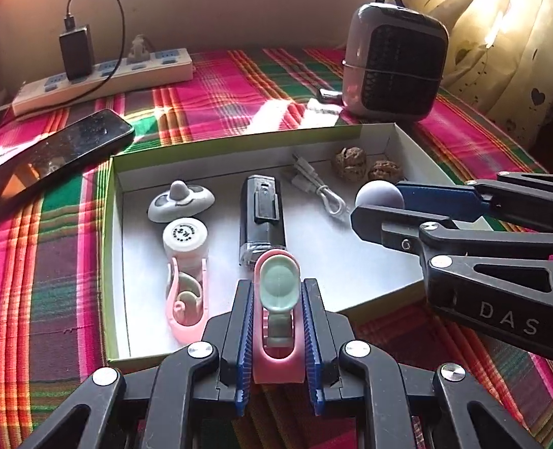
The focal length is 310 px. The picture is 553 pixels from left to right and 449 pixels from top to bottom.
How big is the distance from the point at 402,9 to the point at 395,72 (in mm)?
71

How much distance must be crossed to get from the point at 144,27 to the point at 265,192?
1.375 ft

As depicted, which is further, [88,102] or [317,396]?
[88,102]

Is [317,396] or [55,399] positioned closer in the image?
[317,396]

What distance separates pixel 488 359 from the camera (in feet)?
0.506

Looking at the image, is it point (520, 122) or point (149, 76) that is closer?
point (149, 76)

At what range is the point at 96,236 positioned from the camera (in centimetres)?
19.2

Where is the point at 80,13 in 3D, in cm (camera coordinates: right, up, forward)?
(-31.9, 33.6, 34.5)

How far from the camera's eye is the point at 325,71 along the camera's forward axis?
1.402ft

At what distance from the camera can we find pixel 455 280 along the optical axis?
0.265ft

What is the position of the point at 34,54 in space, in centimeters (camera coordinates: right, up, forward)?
(-41.6, 28.3, 35.5)

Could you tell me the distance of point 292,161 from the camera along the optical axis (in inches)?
9.85

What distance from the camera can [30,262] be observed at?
0.169m

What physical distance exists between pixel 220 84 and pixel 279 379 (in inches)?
14.14

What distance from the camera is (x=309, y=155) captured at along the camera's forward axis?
0.252 meters

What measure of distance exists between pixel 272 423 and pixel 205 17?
21.36 inches

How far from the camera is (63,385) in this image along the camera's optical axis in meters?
0.123
